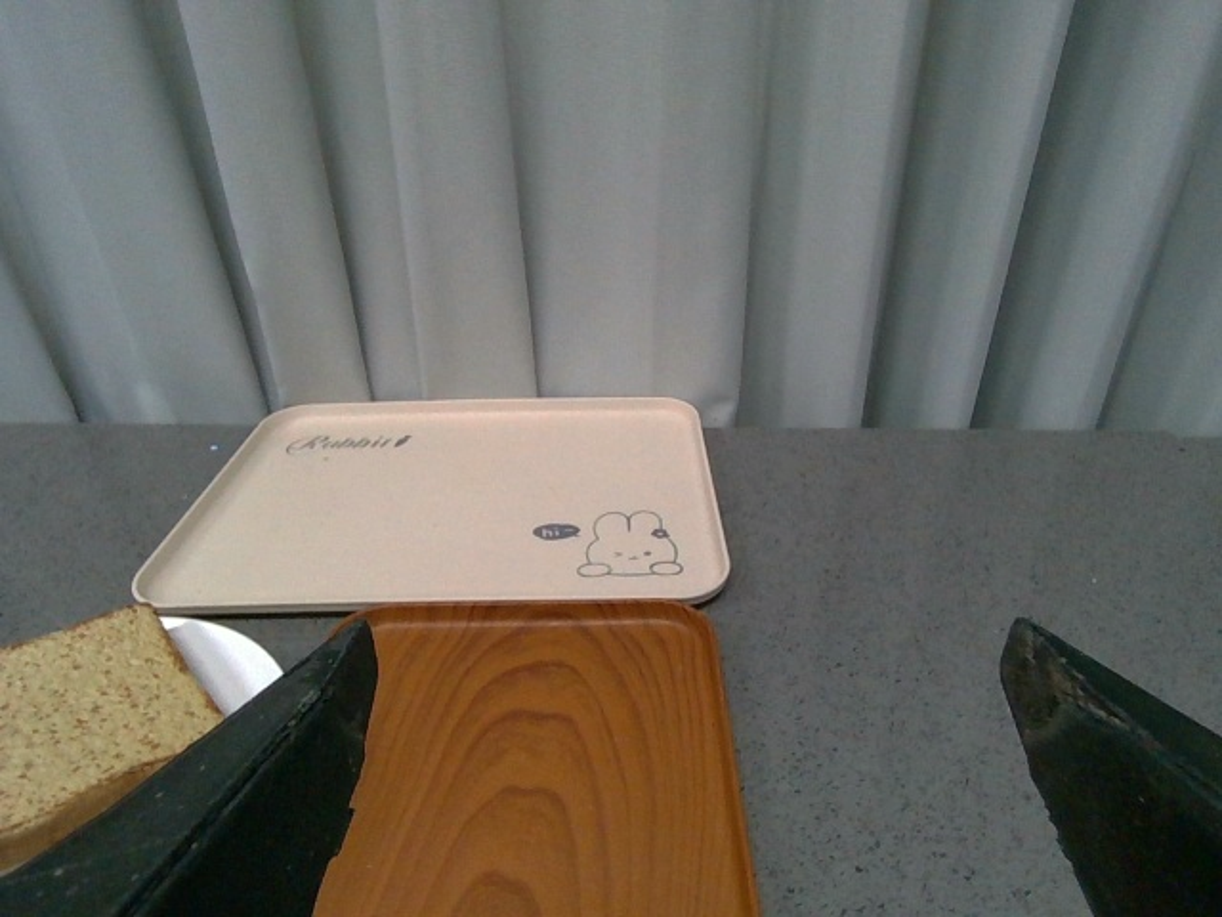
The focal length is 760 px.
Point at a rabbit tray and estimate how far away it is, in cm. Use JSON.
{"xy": [442, 497], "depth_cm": 56.6}
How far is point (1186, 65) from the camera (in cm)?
51.2
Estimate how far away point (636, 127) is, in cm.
55.3
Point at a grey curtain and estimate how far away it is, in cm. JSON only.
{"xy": [611, 191], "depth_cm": 57.9}
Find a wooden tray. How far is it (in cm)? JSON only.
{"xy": [537, 767], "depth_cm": 36.5}
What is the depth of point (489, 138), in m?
0.549
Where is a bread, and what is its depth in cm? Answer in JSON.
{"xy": [86, 717], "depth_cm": 32.4}
